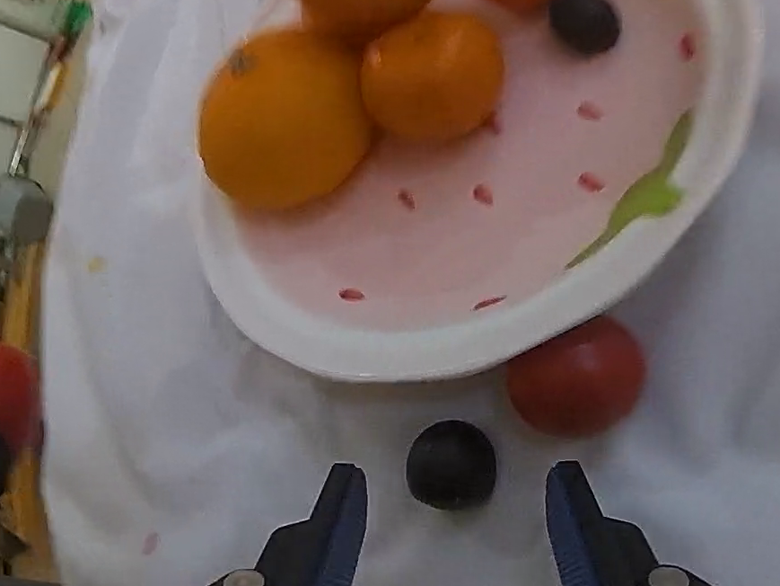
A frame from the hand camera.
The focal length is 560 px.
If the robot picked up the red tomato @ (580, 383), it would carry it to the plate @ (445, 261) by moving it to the left in the frame.
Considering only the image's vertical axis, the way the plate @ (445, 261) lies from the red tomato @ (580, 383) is up.
